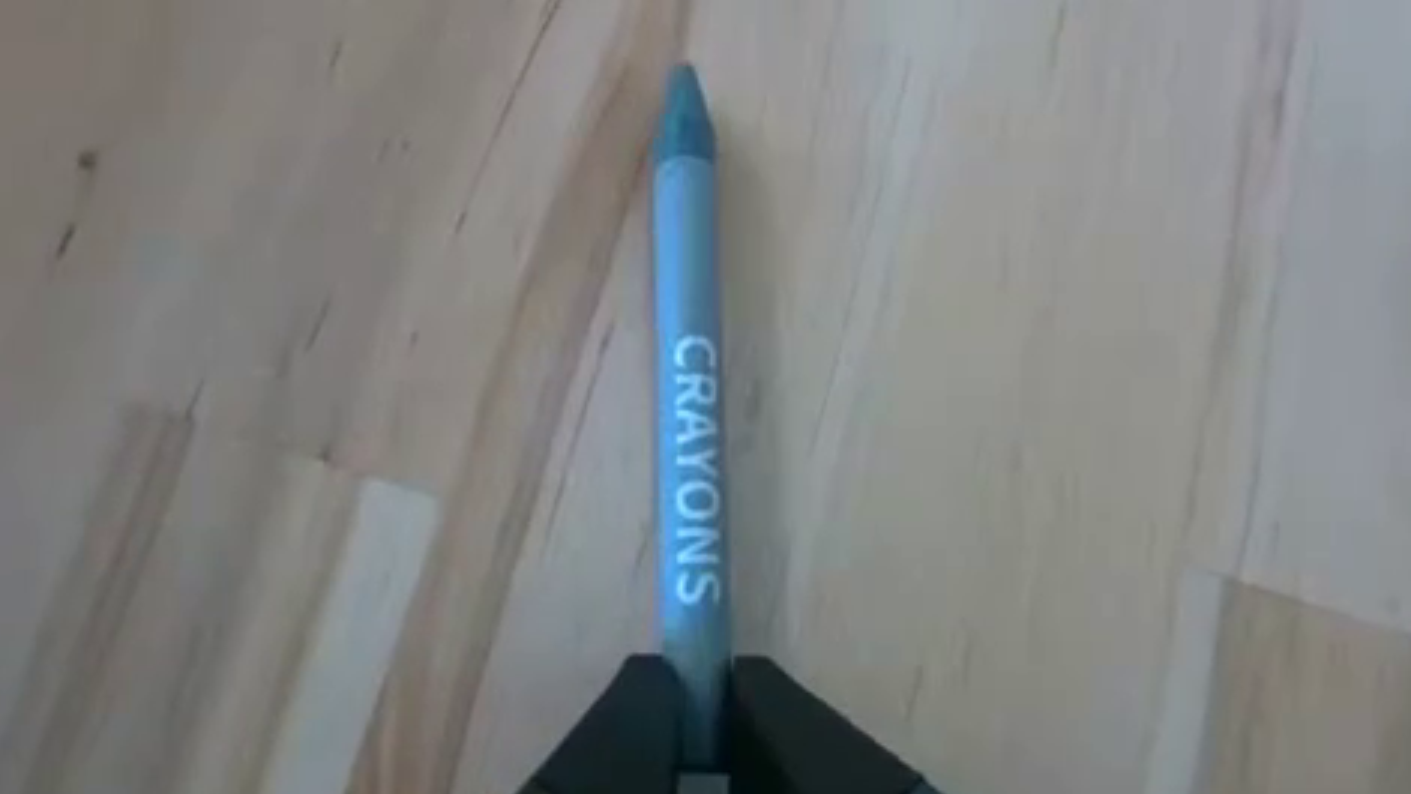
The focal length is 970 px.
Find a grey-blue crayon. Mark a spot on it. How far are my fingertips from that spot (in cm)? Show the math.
Where the fingertips would meet: pixel (708, 711), depth ≈ 11.0 cm
Grey-blue crayon: pixel (690, 444), depth ≈ 9.9 cm
Forward = object depth - fingertip depth = 9.9 - 11.0 = -1.1 cm
Right of the fingertips ≈ -0.3 cm
Down from the fingertips ≈ -2.9 cm
Distance = √(forward² + right² + down²) = √((-1.1)² + (-0.3)² + (-2.9)²) = 3.1 cm
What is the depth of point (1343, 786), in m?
0.10
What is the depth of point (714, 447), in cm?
10.0
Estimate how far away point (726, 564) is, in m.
0.10
